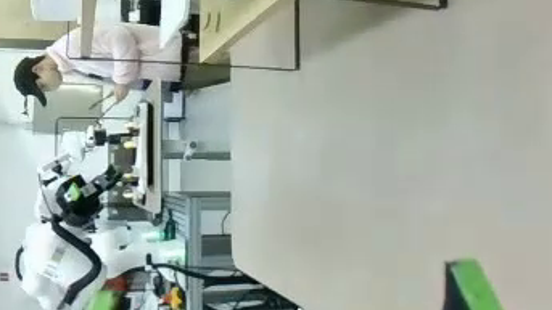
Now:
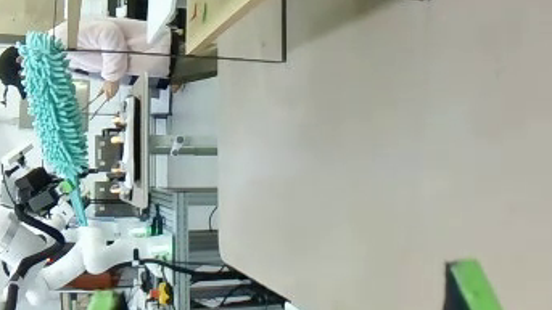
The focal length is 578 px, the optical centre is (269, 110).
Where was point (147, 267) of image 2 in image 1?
[159, 272]
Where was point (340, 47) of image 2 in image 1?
[353, 55]
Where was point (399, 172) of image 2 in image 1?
[413, 182]
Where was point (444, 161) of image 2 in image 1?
[458, 171]
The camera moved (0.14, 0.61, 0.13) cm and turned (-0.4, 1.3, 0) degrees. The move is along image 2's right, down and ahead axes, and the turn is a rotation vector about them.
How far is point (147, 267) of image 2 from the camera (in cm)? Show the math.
In image 1: (159, 272)
Lens distortion: too large to triangulate
Estimated depth: about 271.5 cm
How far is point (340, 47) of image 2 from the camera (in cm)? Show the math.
In image 1: (353, 55)
Lens distortion: small
Without the rotation = (353, 55) rotated by (0.4, -1.3, 0) degrees = (340, 51)
Disparity in y = 51 - 47 = 4 px, too small to triangulate
Estimated depth: about 73.9 cm
